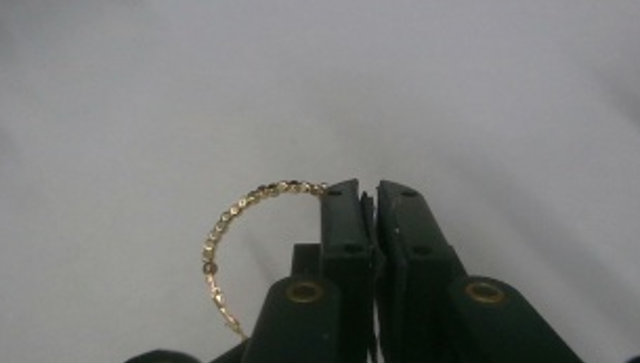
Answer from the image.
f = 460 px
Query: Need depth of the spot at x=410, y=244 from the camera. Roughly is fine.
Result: Looks like 3 in.
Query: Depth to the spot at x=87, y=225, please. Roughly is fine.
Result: 7 in from the camera.
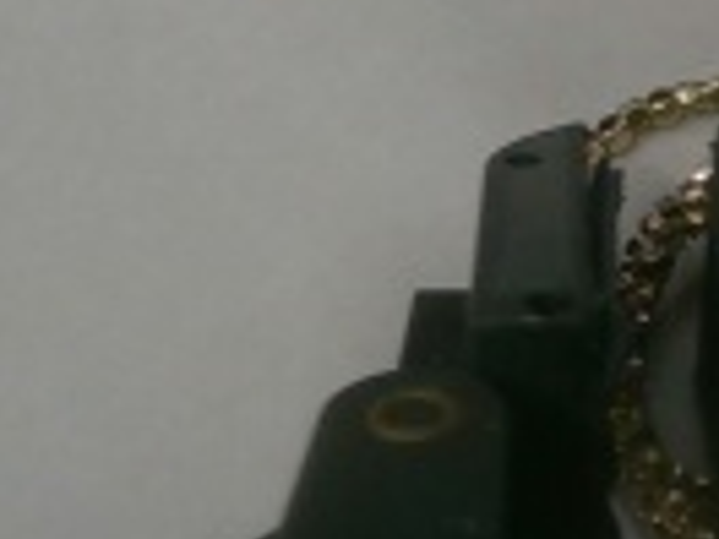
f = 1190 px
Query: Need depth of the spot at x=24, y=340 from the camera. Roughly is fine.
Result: Looks like 5 in.
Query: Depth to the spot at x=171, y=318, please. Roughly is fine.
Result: 5 in from the camera.
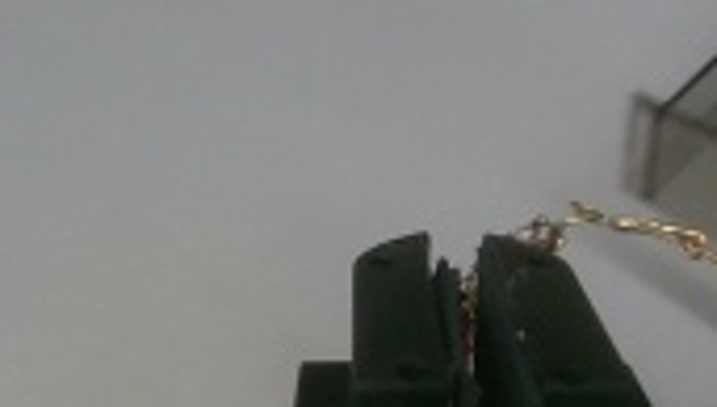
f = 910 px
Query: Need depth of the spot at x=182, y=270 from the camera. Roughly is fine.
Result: Looks like 12 in.
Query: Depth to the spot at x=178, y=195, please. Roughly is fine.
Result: 12 in from the camera.
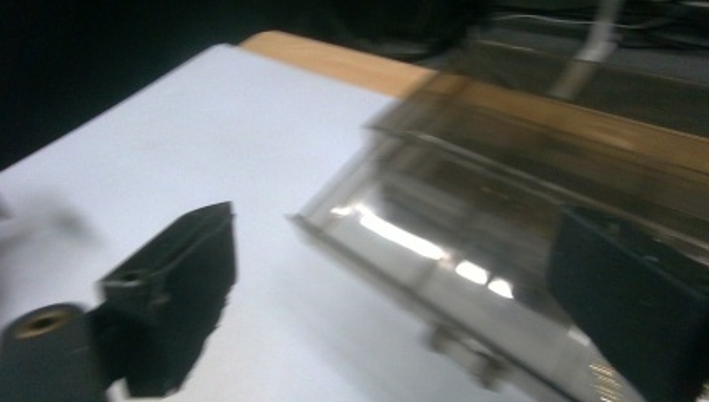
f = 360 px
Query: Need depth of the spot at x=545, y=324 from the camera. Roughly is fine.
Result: Looks like 9 in.
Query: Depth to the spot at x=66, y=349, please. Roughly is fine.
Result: 2 in from the camera.
